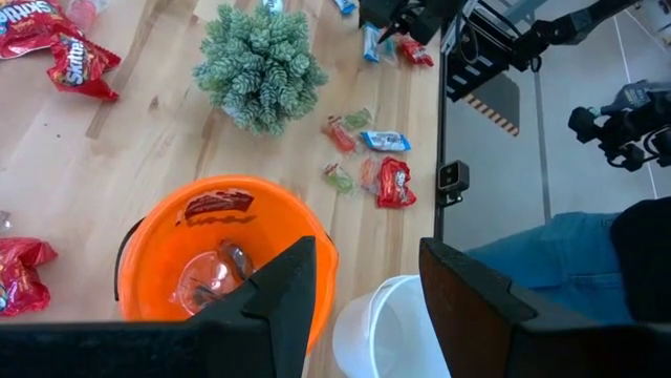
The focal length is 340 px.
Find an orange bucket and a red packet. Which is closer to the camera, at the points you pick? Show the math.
Orange bucket: pixel (238, 209), depth: about 33.6 cm
Red packet: pixel (396, 197), depth: about 53.0 cm
Depths: 33.6 < 53.0
Closer: orange bucket
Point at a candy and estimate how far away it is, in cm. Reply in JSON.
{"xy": [85, 59], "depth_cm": 35.7}
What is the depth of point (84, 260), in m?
0.331
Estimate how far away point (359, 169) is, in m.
0.527
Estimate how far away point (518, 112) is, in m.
2.473
